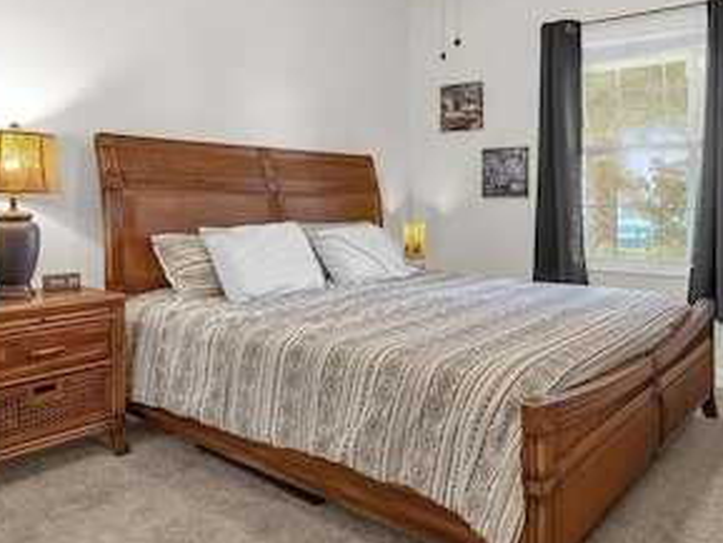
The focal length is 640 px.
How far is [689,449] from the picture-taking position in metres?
2.96

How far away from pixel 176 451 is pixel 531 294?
187cm

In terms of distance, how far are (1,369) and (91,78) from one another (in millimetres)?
1577

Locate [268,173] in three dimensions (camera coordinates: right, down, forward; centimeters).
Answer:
(-59, -64, 405)

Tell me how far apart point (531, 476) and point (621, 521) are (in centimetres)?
89

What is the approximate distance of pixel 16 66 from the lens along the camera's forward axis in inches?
117

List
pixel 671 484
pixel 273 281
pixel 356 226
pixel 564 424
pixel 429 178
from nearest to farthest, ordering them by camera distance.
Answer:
pixel 564 424
pixel 671 484
pixel 273 281
pixel 356 226
pixel 429 178

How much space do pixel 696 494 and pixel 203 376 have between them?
6.50ft

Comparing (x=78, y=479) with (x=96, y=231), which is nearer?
(x=78, y=479)

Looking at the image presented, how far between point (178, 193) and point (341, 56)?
1815mm

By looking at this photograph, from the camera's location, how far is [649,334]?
2.49 metres

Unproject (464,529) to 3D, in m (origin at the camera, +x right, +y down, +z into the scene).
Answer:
(0.29, 0.73, 1.89)

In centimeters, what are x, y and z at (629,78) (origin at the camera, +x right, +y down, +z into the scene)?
(181, -131, 420)

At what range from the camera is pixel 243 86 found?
4.02m

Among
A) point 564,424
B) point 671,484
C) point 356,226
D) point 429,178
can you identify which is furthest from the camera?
point 429,178

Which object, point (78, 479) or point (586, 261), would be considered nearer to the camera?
point (78, 479)

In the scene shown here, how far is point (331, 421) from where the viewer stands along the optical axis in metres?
2.18

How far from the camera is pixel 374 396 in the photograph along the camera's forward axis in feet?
6.75

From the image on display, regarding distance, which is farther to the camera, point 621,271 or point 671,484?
point 621,271

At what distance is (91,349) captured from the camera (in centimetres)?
277

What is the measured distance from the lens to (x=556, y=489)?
5.62 ft

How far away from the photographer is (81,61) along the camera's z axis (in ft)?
10.5

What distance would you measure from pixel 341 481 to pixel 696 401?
1.82m
